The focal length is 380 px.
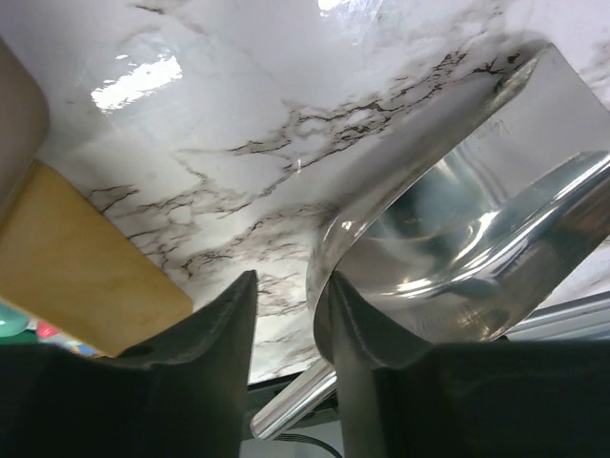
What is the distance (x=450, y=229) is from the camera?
178 mm

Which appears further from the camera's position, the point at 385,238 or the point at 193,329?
the point at 385,238

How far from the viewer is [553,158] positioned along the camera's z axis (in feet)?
0.514

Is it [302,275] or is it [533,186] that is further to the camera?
[302,275]

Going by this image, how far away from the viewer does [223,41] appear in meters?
0.105

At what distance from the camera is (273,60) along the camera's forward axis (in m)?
0.111

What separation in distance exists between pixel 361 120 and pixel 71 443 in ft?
0.393

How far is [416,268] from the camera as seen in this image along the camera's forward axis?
191mm

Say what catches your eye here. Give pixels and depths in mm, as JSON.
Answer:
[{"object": "scoop", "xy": [457, 239], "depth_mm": 183}]

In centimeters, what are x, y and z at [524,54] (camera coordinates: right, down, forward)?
(7.1, -5.7, 12.0)

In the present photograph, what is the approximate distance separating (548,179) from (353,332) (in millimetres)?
133

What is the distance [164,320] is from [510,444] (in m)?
0.163

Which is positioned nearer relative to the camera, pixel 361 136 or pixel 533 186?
pixel 361 136

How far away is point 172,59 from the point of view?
0.107 m

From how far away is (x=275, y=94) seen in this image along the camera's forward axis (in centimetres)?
12.0

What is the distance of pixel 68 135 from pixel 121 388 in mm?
107

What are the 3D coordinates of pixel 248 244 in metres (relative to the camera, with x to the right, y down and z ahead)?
(-0.027, 0.006, 0.172)

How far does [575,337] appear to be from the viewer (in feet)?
1.032
